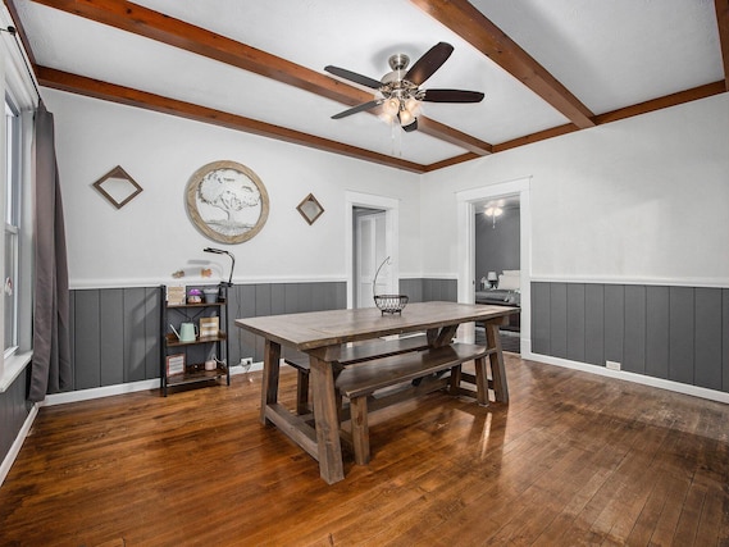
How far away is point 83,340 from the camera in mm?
2921

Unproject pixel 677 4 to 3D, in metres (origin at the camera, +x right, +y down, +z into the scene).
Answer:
(1.80, -1.55, 2.12)

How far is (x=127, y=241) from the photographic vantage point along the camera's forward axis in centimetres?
311

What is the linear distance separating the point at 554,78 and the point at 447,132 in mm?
1178

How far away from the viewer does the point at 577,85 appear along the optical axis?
9.98ft

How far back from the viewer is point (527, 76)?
2649mm

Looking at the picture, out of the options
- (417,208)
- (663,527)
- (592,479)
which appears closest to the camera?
(663,527)

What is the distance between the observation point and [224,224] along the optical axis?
3596mm

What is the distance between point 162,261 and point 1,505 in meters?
2.04

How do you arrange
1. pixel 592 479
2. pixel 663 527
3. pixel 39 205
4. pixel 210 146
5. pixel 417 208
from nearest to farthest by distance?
pixel 663 527 < pixel 592 479 < pixel 39 205 < pixel 210 146 < pixel 417 208

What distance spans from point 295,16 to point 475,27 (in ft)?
3.48

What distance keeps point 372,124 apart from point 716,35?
8.64 ft

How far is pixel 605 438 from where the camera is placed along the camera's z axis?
2303 millimetres

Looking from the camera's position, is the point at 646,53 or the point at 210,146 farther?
the point at 210,146

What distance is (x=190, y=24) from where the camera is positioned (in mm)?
2199

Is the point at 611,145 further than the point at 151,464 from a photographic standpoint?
Yes

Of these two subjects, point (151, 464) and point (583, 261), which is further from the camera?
point (583, 261)

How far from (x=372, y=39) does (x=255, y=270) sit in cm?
241

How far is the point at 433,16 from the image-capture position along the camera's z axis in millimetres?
1966

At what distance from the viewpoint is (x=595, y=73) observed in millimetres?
2867

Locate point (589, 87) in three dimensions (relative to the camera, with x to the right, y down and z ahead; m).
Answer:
(1.89, -1.56, 3.09)

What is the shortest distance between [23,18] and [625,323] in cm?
514

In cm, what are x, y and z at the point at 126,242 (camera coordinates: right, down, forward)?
(-206, -27, 310)
